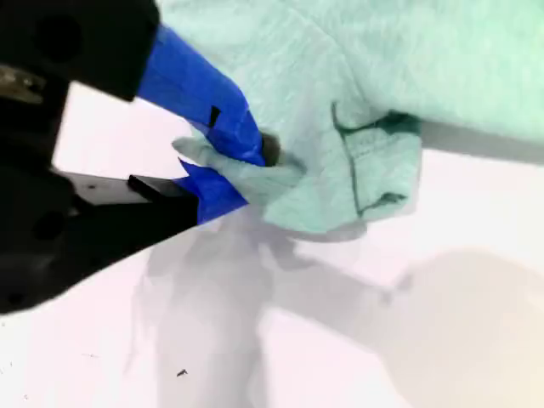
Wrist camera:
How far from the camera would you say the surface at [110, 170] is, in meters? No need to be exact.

The depth is 0.15 m.

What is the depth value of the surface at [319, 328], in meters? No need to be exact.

0.09 m, roughly.

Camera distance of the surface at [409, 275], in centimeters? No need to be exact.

Roughly 8 cm.

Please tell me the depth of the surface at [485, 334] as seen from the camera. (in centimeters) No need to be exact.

It's 7 cm away.

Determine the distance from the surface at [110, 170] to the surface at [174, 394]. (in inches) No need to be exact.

roughly 4 in

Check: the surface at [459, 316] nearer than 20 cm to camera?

yes

